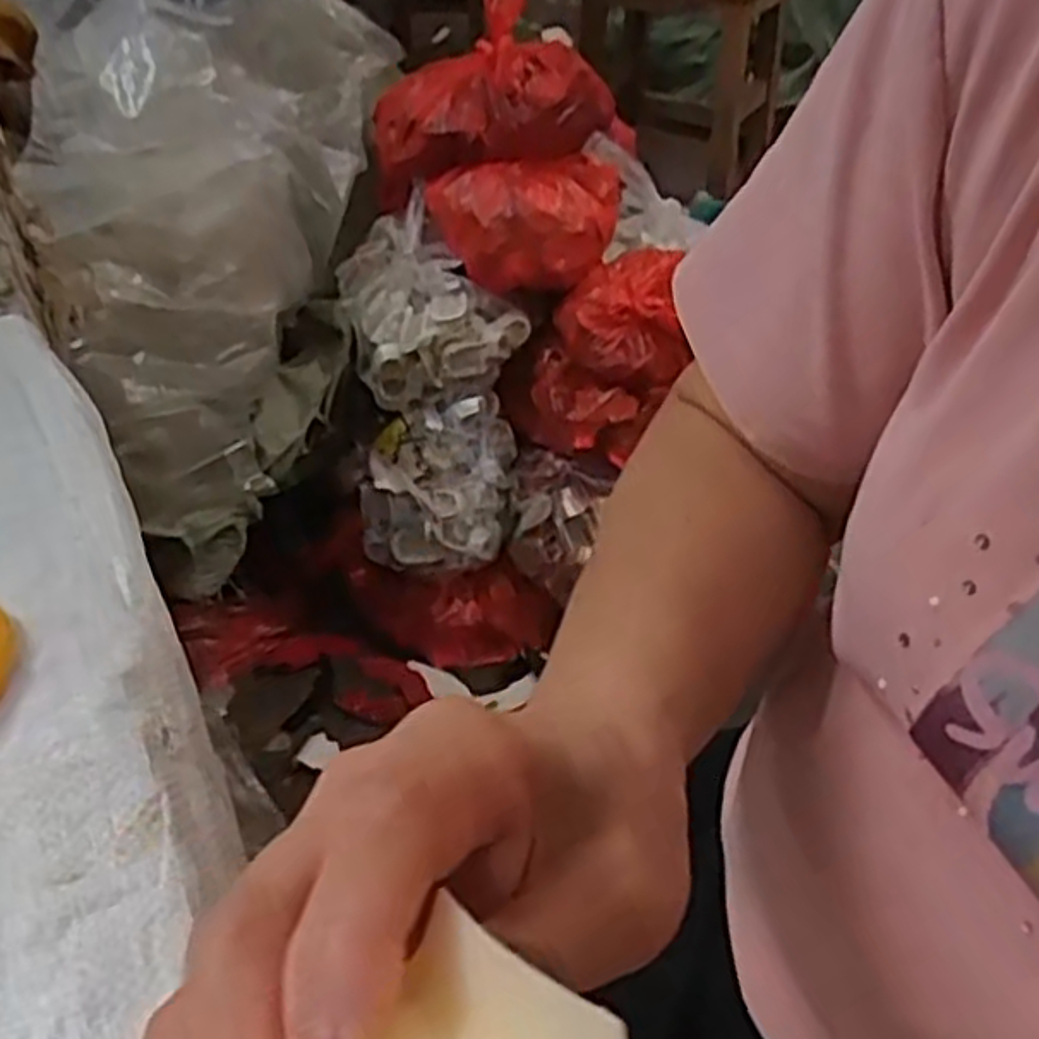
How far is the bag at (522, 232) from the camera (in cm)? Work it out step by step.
Endpoints: (424, 202), (620, 202)
Real span ~ 22.4 cm
Span in pixels = 620 - 424 = 196 px
Focal length ~ 1040 px
Depth = focal length * real span / span in pixels = 1040 * 22.4 / 196 = 118.9 cm
